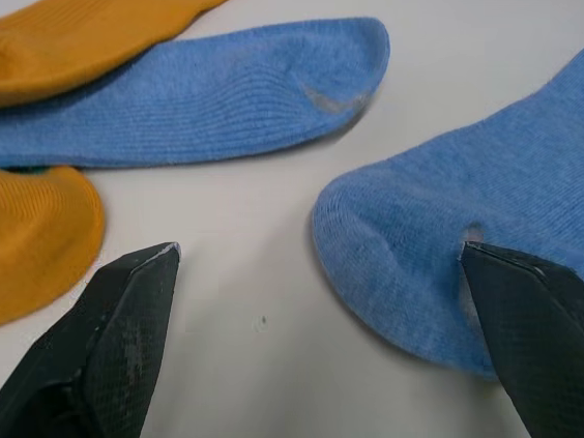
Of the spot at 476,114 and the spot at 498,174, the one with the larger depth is the spot at 476,114.
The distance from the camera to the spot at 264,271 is 11 cm.
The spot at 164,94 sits 15 cm from the camera.
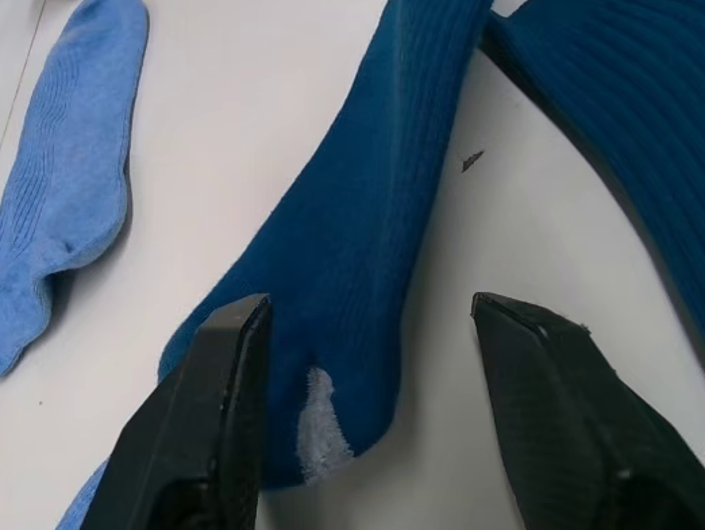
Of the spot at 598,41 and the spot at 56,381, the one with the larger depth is the spot at 56,381.
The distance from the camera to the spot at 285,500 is 11 cm.
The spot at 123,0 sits 28 cm from the camera.
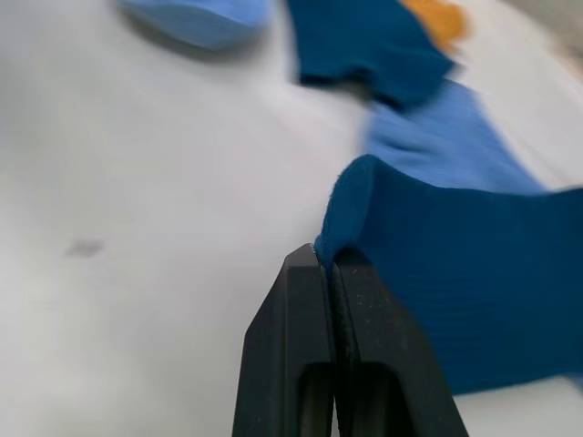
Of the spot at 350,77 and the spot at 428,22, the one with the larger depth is the spot at 428,22.
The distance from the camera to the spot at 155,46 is 16 cm.
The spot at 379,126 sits 18 cm from the camera.
